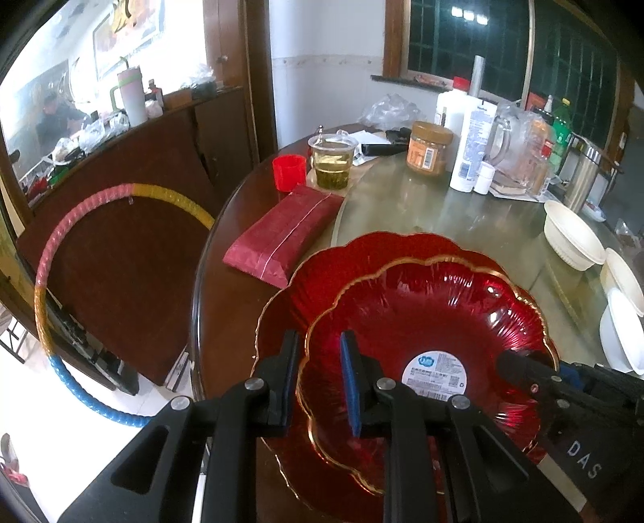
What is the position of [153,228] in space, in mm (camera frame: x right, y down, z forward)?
(-604, -159, 744)

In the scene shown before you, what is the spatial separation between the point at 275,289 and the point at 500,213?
0.37 metres

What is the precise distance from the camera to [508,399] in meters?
0.11

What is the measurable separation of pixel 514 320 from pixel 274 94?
1.90 m

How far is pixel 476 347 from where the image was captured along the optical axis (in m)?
0.14

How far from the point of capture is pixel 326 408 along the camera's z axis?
0.379 ft

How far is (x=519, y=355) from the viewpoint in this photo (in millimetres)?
100

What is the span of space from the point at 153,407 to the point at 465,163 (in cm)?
127.7

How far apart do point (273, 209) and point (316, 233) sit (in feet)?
0.23

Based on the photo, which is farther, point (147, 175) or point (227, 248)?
point (147, 175)

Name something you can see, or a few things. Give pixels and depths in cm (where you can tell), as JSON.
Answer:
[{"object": "glass turntable", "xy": [443, 213]}, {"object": "red cup", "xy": [289, 172], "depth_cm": 35.6}, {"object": "red scalloped dish", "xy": [423, 318], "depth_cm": 16.0}, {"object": "red tissue pack", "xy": [286, 237], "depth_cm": 27.5}, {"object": "wider red plate", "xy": [294, 298], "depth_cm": 15.2}]

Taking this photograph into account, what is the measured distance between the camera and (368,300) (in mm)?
165

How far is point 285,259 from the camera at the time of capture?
9.99 inches

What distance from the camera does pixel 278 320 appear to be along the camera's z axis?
0.14m

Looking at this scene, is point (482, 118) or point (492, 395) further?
point (482, 118)

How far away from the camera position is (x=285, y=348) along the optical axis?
10.2 cm

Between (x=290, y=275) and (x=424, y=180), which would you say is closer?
(x=290, y=275)

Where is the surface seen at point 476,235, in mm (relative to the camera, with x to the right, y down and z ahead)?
(223, -53, 300)
